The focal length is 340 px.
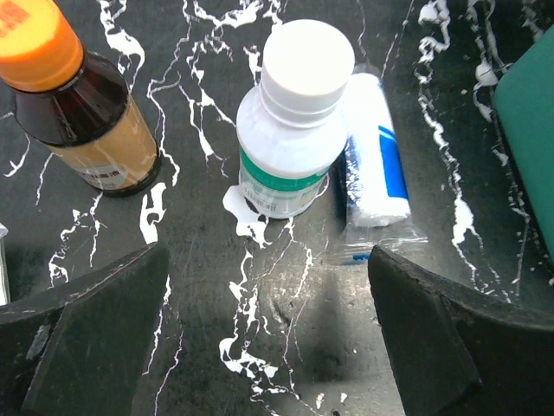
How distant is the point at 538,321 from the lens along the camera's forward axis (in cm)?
7.1

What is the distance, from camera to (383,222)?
17.7 cm

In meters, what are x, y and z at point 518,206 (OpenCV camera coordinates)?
(0.148, -0.002, 0.201)

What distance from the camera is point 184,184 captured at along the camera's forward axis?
0.20m

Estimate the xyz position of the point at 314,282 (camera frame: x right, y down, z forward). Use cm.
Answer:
(2.3, 3.9, 18.2)

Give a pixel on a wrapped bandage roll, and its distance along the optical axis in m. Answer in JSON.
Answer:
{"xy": [372, 156], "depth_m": 0.174}

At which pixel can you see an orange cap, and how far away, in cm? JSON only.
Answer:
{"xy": [39, 48], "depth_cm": 10.3}

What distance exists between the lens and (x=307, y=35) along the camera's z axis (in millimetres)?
107

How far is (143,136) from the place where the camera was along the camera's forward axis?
0.17 meters

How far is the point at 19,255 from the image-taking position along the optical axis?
178mm

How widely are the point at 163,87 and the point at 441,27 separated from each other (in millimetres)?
201

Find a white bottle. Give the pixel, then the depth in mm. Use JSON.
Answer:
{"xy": [294, 130], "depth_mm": 120}

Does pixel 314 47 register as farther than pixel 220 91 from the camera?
No

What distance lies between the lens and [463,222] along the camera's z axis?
0.20 meters

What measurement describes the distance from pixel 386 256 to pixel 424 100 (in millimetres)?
139

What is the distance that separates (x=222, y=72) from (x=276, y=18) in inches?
2.33

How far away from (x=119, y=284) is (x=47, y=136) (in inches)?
2.73

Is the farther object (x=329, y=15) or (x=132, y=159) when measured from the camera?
(x=329, y=15)

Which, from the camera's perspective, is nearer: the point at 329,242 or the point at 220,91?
the point at 329,242

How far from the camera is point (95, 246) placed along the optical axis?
0.595 feet
